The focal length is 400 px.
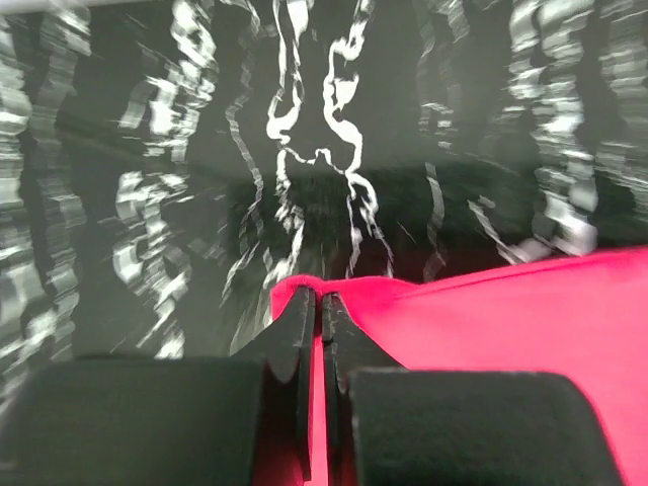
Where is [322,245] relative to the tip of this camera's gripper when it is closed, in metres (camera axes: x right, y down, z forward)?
(0.000, -0.020, 0.118)

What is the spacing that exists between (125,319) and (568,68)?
34.3cm

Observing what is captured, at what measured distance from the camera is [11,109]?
29.1cm

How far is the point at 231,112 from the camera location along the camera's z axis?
27.1cm

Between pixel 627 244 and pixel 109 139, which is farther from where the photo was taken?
pixel 109 139

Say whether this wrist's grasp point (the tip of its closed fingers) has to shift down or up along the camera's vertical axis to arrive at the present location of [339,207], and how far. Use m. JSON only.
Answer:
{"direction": "up", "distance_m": 0.046}

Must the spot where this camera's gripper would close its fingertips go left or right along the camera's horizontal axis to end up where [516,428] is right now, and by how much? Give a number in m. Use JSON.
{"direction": "right", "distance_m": 0.017}

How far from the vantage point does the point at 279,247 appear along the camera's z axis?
270 millimetres

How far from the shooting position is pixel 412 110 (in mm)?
255

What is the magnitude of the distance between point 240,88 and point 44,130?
0.153 metres

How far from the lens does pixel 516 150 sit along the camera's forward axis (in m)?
0.248

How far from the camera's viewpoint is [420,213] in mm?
258

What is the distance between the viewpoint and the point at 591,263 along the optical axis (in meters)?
0.235

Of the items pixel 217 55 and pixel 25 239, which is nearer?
pixel 217 55

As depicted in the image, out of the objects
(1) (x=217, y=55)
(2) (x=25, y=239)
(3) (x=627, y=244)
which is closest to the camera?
(3) (x=627, y=244)

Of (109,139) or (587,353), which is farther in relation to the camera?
(109,139)

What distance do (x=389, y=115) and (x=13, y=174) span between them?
0.280 meters

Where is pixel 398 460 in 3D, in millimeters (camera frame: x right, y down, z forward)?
(5, 16, 29)

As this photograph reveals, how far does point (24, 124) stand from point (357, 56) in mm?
250

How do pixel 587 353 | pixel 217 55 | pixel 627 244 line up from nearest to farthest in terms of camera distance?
pixel 587 353 < pixel 627 244 < pixel 217 55

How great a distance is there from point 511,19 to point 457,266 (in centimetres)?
15.9

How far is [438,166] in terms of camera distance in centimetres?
25.5

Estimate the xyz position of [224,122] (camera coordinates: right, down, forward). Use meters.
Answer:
(-0.070, -0.086, 0.272)

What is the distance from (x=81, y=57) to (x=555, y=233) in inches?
13.72

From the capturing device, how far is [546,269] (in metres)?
0.233

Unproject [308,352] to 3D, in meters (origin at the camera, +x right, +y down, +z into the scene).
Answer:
(-0.004, 0.023, 0.085)

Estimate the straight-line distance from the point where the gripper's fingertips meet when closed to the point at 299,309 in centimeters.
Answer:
3.4
